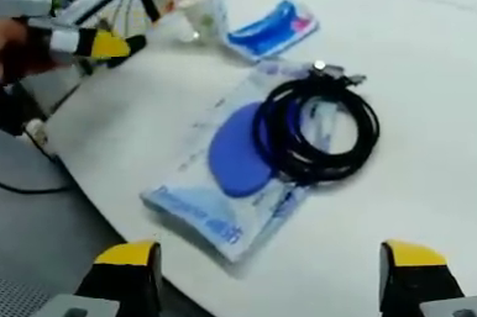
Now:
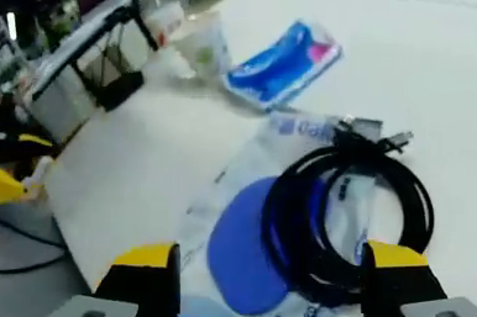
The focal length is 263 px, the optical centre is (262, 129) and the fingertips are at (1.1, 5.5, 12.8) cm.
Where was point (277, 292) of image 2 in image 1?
[262, 177]
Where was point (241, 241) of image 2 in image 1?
[235, 143]
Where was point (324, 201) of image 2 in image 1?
[299, 114]
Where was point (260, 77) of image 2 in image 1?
[252, 38]
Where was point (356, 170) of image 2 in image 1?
[323, 99]
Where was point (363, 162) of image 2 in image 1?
[329, 93]
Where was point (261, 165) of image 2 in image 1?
[252, 95]
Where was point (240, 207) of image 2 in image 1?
[235, 121]
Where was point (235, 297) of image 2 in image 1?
[229, 183]
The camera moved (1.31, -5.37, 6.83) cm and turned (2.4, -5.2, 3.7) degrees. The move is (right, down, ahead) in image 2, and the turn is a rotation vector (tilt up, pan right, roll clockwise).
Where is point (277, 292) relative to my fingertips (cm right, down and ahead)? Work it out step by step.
Match in image 1: (262, 177)
Lens distortion: too large to triangulate
Depth ≈ 13.6 cm
Right of the camera ≈ 0.9 cm
Down from the camera ≈ 9.9 cm
Offset = (right, down, depth) - fingertips = (0.9, 9.9, 13.6) - (1.1, 5.5, 12.8) = (-0.2, 4.4, 0.8) cm
Would closing now pinch that exact spot? no
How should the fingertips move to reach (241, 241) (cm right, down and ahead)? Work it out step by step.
Match in image 1: (235, 143)
Lens distortion: too large to triangulate
Depth ≈ 16.8 cm
Right of the camera ≈ -1.4 cm
Down from the camera ≈ 7.7 cm
Offset = (right, down, depth) - fingertips = (-1.4, 7.7, 16.8) - (1.1, 5.5, 12.8) = (-2.5, 2.2, 4.0) cm
Would closing now pinch that exact spot? no
